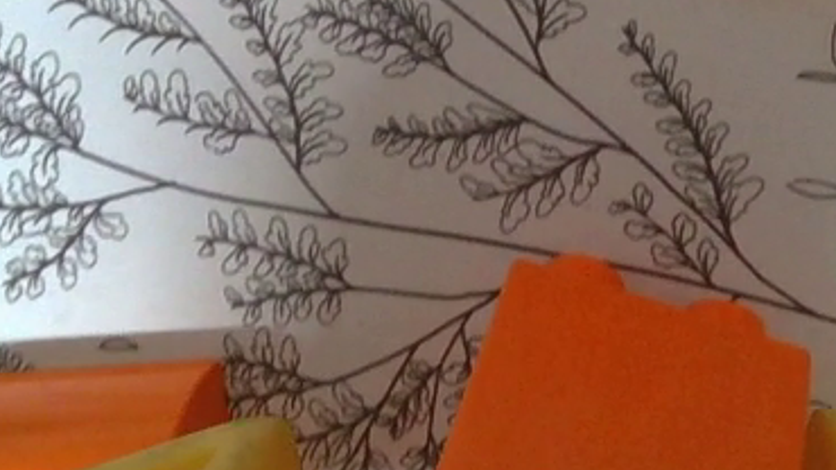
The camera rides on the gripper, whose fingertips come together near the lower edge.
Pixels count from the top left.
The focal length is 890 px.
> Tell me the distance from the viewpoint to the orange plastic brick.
approximately 8.4 centimetres
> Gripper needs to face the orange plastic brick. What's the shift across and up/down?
right 0.6 centimetres, up 0.8 centimetres
